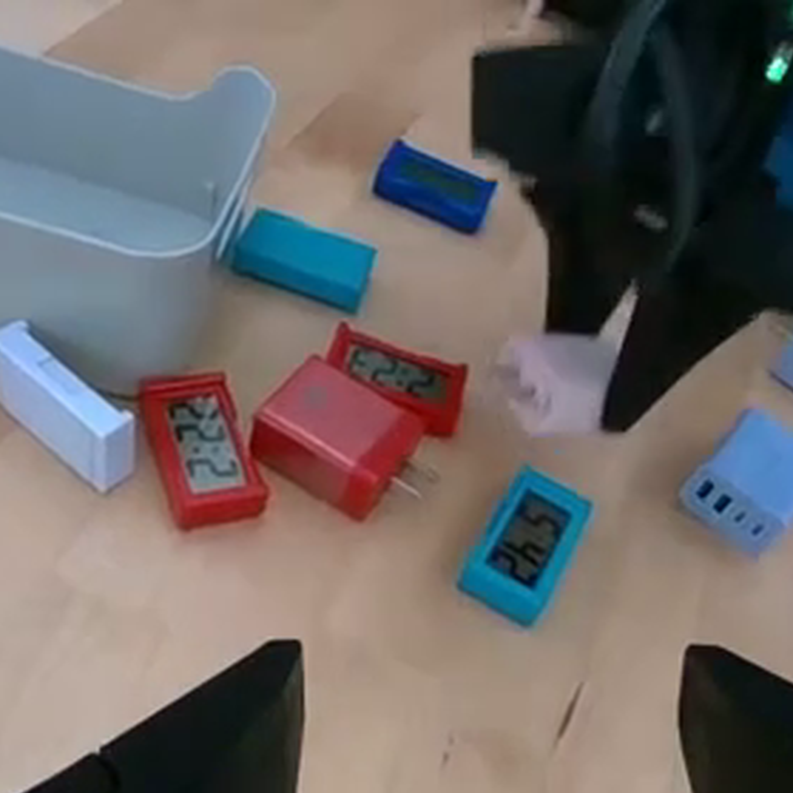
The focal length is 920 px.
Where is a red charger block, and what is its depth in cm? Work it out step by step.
Location: (333, 436)
Opposite edges: (270, 396), (395, 474)
Size in pixels = sqrt((395 - 270)**2 + (474 - 396)**2) = 147 px
Real size ~ 5.8 cm
Distance = focal length * real size / size in pixels = 920 * 5.8 / 147 = 36.3 cm
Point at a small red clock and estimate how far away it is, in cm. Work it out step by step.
Location: (405, 373)
Opposite edges: (329, 359), (461, 404)
Size in pixels = sqrt((461 - 329)**2 + (404 - 359)**2) = 139 px
Real size ~ 6.1 cm
Distance = focal length * real size / size in pixels = 920 * 6.1 / 139 = 40.4 cm
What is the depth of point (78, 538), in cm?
33.5
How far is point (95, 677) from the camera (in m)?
0.307
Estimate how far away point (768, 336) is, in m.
0.523
